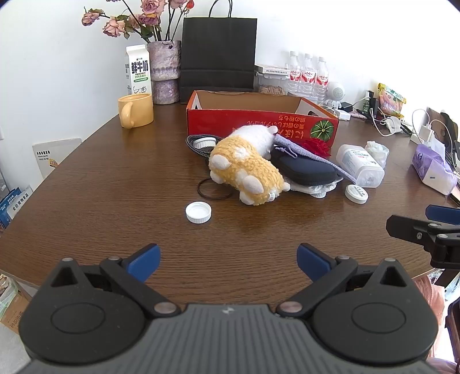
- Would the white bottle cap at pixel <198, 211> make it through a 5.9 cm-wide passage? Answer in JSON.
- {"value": true}
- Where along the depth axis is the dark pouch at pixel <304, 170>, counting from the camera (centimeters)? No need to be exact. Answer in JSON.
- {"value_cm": 27}
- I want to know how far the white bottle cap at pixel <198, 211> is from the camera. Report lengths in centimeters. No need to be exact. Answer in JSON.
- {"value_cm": 25}
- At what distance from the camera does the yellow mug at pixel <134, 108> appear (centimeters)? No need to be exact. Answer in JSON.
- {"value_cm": 47}
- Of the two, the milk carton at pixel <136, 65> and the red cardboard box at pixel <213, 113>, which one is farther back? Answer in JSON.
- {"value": "milk carton"}
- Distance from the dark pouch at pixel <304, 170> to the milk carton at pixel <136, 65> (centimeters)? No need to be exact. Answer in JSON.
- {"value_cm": 63}
